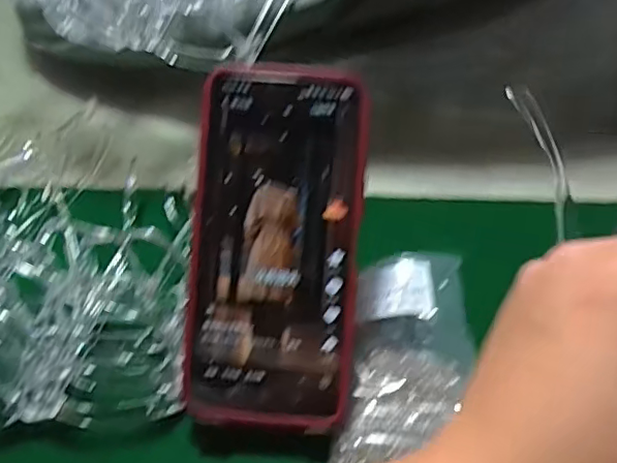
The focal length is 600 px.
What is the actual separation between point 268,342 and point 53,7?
0.873 feet

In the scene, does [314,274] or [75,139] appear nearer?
[314,274]

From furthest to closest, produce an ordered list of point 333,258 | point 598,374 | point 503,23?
point 503,23 → point 333,258 → point 598,374

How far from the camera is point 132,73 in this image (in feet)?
1.884

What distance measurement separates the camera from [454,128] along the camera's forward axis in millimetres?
456

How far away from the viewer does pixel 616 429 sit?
0.452 ft

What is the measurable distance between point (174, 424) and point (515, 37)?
33.5 centimetres

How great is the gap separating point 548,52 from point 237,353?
0.996 ft

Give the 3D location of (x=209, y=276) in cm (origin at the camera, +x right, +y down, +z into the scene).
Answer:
(-4.8, 2.2, 29.3)

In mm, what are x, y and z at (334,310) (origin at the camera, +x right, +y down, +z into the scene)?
(12, 38, 288)

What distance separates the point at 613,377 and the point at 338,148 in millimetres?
176

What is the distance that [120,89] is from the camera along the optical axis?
0.581 m

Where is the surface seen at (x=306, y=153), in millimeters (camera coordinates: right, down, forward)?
(-1, -38, 290)

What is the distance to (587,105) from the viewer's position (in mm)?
435

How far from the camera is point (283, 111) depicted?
29.2 centimetres

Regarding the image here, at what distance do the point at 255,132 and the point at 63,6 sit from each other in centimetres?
19.1

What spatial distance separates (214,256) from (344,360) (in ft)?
0.263

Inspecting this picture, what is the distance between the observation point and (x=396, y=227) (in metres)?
0.408

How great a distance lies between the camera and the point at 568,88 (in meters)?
0.431

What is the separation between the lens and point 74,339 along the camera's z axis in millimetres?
319

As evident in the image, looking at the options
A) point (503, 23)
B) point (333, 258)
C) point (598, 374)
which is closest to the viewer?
point (598, 374)

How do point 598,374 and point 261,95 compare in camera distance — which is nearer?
point 598,374
